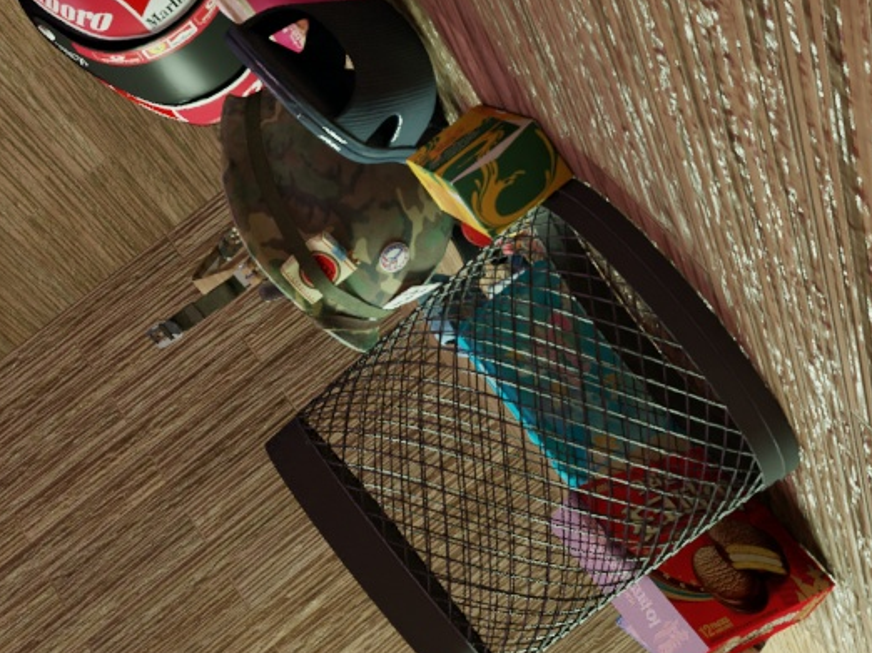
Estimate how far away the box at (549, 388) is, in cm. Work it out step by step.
Endpoints: (492, 292), (627, 462)
Physical size: about 16.6 cm
Size in pixels = sqrt((627 - 492)^2 + (462 - 292)^2) = 217 px
Focal length: about 1530 px
Distance from the camera = focal length * physical size / size in pixels = 1530 * 16.6 / 217 = 117.0 cm
